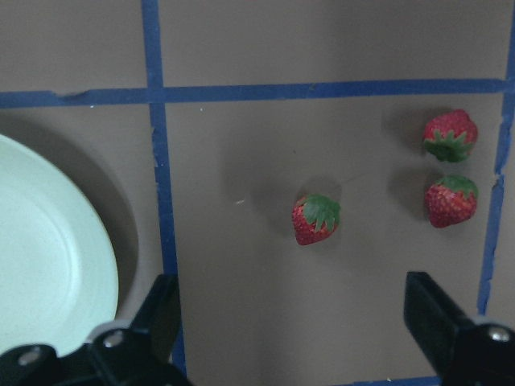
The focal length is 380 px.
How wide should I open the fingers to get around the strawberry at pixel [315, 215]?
About 3.0 centimeters

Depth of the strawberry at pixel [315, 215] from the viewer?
About 23.6 centimeters

